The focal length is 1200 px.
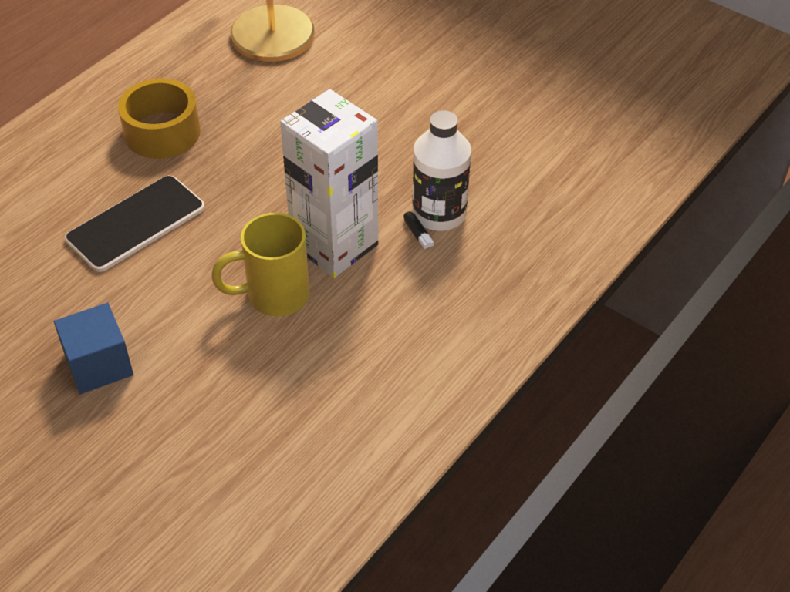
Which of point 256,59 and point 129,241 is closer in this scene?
point 129,241

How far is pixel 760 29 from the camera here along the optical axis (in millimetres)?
1641

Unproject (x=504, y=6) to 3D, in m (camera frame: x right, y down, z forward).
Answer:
(0.153, -0.403, 1.671)

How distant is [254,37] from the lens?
5.251 feet

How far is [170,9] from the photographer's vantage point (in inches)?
111.07

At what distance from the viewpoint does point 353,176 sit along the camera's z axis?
1.258m

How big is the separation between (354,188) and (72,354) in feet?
1.100

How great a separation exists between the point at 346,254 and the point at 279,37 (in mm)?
412

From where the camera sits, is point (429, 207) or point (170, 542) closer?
point (170, 542)

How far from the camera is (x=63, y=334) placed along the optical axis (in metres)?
1.216

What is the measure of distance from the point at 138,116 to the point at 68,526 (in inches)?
22.66

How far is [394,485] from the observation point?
3.846ft

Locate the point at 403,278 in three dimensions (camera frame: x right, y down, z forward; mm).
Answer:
(9, -19, 1345)

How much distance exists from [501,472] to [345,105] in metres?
0.935

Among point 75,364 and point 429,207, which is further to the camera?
point 429,207

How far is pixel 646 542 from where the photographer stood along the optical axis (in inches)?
57.83

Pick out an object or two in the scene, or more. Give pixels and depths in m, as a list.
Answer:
- cube (93, 348): 1.206 m
- plug (417, 230): 1.375 m

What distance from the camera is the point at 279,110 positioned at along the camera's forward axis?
1527 mm
